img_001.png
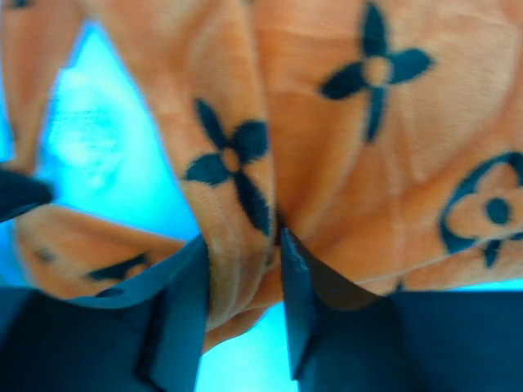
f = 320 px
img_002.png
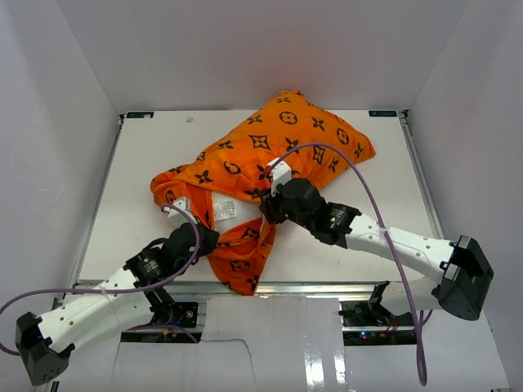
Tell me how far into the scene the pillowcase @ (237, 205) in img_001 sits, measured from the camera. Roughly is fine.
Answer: The pillowcase @ (237, 205) in img_001 sits about 0.15 m away.
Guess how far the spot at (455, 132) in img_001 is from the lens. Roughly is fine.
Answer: The spot at (455, 132) in img_001 sits about 0.15 m away.
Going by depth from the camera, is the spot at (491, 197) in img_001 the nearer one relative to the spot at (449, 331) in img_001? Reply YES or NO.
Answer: NO
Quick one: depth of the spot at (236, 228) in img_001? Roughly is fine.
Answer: The camera is 0.14 m from the spot at (236, 228) in img_001.
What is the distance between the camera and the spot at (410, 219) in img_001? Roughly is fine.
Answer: Estimated at 0.15 m.
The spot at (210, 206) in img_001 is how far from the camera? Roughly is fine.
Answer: It's 0.14 m away.
